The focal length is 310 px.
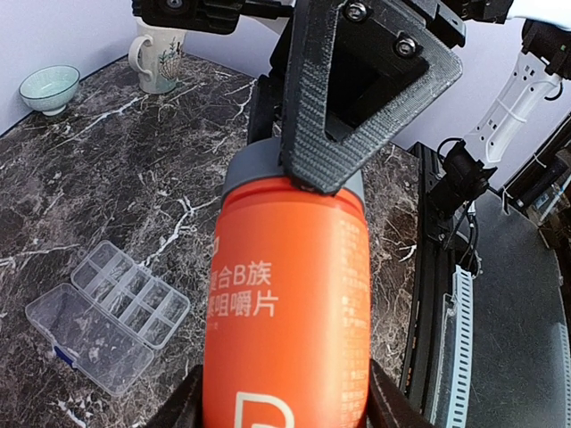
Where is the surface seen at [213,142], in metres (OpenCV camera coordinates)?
(-0.104, -0.118, 0.478)

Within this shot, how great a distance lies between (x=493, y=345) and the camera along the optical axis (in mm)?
382

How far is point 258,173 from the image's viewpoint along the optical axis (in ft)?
0.297

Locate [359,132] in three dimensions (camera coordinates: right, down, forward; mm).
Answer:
(24, -25, 87)

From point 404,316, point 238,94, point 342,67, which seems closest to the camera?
point 342,67

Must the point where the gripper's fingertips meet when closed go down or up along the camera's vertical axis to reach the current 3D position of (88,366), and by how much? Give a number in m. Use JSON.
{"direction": "down", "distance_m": 0.097}

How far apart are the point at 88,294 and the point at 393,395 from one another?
322 millimetres

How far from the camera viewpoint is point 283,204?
8.2 cm

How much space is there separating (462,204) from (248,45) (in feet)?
1.885

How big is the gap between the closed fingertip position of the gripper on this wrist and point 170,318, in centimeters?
24.3

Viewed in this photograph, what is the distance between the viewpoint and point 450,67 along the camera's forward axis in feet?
0.295

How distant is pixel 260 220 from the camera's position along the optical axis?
3.21 inches

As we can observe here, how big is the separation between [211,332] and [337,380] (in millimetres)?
35

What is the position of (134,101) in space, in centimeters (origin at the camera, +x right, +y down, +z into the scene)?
(-26.2, -20.8, 49.1)

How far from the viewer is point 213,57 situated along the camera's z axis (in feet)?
2.236

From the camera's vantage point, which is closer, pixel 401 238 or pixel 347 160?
pixel 347 160

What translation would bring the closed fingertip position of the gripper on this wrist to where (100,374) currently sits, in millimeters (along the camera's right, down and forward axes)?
(-178, 104, 146)

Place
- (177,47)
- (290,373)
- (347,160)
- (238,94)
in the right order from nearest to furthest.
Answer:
(290,373), (347,160), (177,47), (238,94)

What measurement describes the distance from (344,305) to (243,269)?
27 mm

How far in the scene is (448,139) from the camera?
634 mm

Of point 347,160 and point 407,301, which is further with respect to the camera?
point 407,301

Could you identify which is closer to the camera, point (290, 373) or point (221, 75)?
point (290, 373)

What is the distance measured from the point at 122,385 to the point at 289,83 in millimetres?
301

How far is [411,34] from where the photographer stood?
87 mm

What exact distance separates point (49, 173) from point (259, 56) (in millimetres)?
517

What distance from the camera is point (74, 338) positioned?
25.0 centimetres

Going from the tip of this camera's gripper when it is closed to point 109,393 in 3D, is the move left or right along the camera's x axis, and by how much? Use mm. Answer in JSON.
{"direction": "left", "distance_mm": 166}
